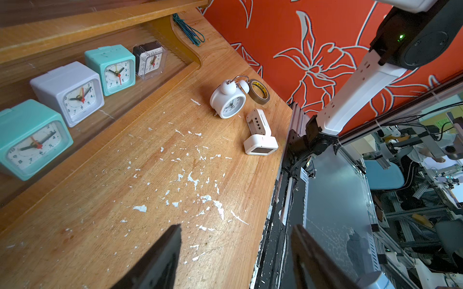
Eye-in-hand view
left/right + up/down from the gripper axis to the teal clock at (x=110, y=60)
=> Left 186 mm, up 78 mm.
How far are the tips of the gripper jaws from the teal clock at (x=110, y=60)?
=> 288 mm.
